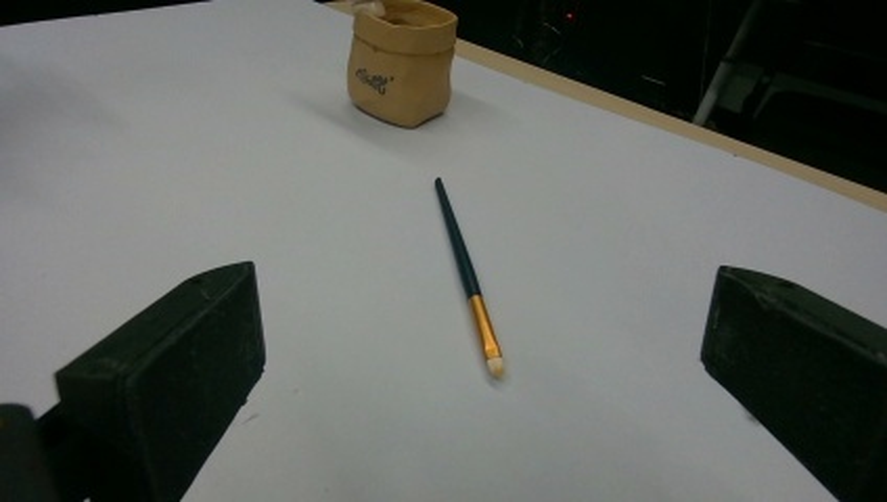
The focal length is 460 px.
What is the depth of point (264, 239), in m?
0.249
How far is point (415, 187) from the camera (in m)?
0.298
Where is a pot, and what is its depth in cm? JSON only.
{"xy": [402, 61], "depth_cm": 32.5}
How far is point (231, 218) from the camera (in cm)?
26.0
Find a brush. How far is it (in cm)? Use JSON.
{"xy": [467, 275], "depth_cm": 23.3}
